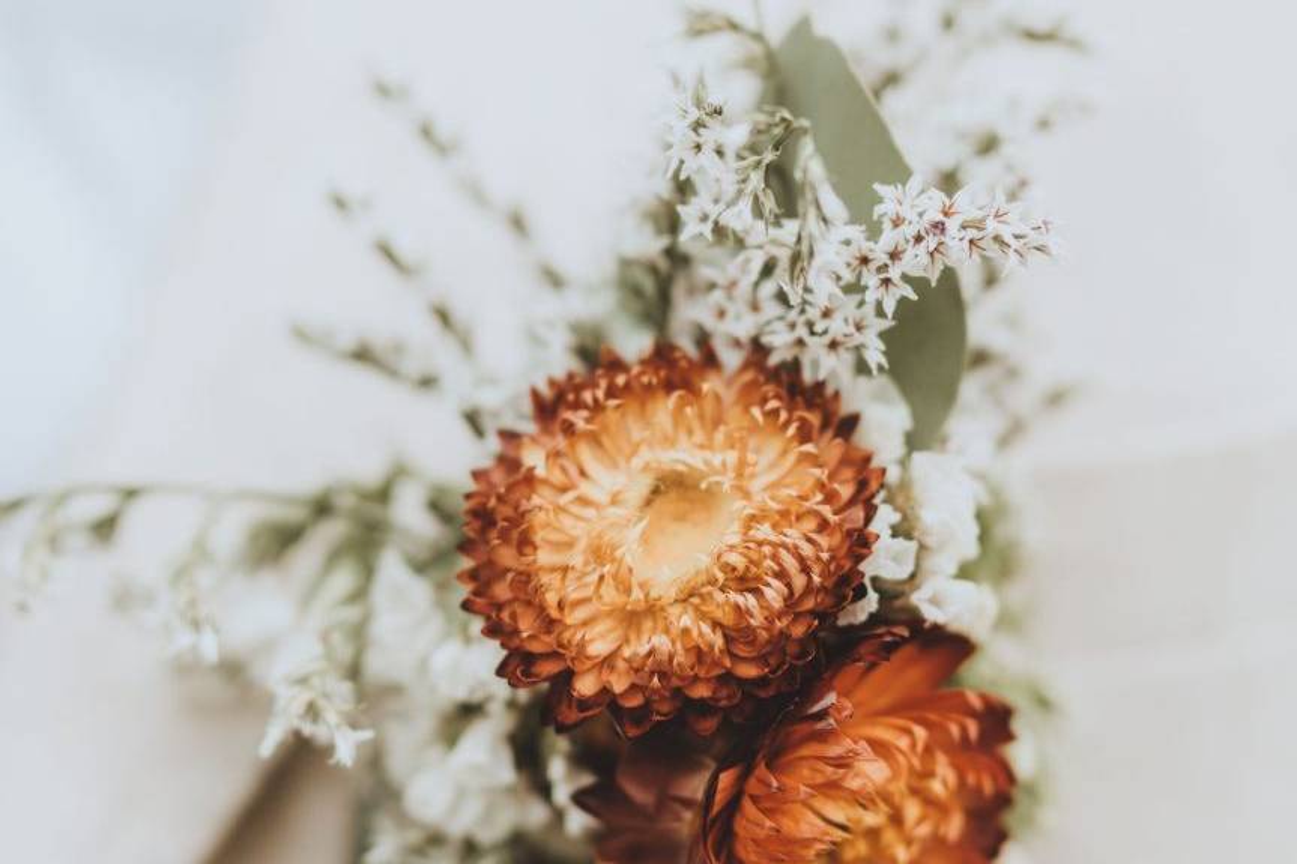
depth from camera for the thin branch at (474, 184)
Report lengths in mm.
231 millimetres or so.

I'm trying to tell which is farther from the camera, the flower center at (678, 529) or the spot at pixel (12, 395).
That would be the spot at pixel (12, 395).

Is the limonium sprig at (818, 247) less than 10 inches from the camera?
yes

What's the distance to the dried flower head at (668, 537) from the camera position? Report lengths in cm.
Its depth is about 18.5 centimetres.

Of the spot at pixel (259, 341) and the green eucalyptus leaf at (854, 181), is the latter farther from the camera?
no

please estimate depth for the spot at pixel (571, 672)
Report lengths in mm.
About 180 millimetres from the camera.

